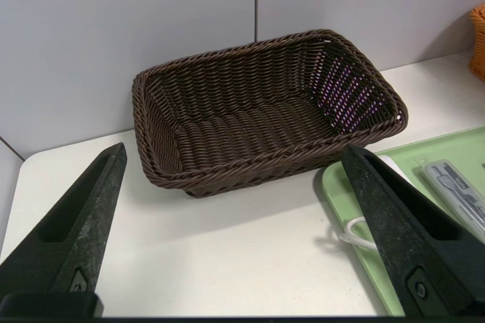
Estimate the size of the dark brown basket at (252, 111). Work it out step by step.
True size ≈ 29.7 cm
Edge pixels: (137, 139), (389, 84)
Apparent size = sqrt((389 - 137)^2 + (139 - 84)^2) = 258 px
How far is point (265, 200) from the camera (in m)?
0.375
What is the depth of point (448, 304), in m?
0.066
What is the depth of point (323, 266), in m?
0.319
